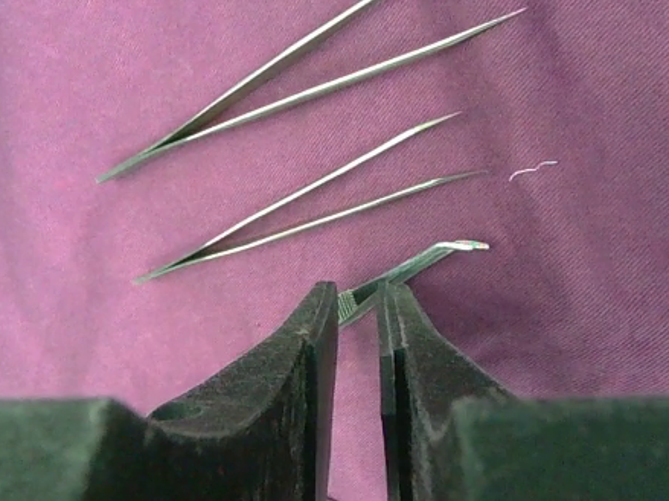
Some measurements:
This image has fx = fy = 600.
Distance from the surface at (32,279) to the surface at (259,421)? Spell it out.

Eighteen centimetres

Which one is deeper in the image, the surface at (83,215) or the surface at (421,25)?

The surface at (83,215)

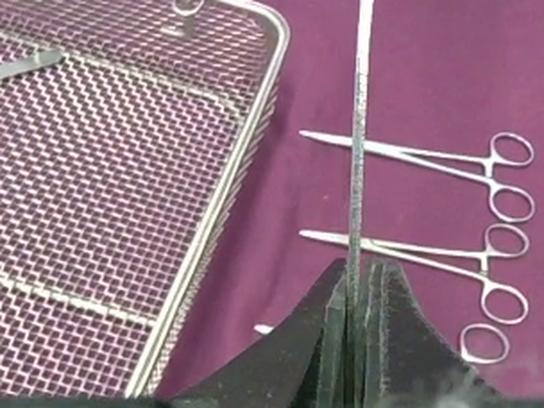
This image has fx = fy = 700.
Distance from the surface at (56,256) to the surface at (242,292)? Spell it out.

Ten centimetres

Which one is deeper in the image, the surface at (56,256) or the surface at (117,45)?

The surface at (117,45)

